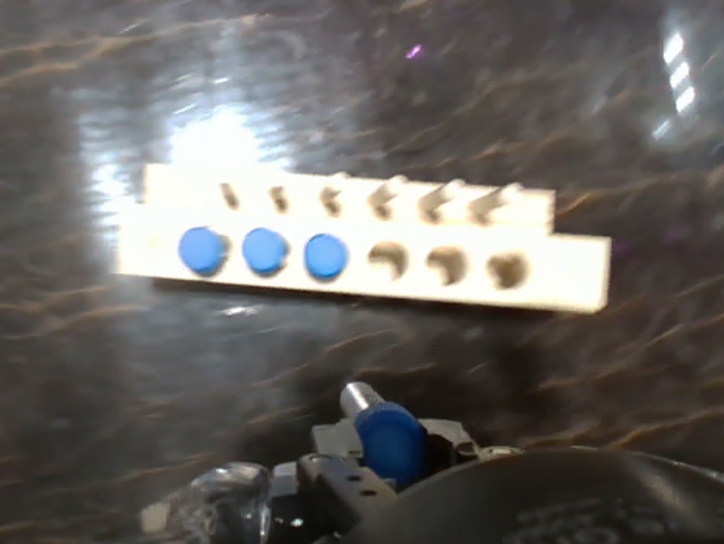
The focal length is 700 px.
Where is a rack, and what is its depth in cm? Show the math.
Pixel: (564, 268)
Edges: (127, 215), (609, 253)
Apparent span = √((609 - 127)² + (253 - 215)²) = 483 px
Real span ≈ 23.4 cm
Depth = focal length · real span / apparent span = 700 · 23.4 / 483 = 33.9 cm
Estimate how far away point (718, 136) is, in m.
0.429
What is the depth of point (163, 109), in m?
0.421
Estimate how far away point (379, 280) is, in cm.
34.5
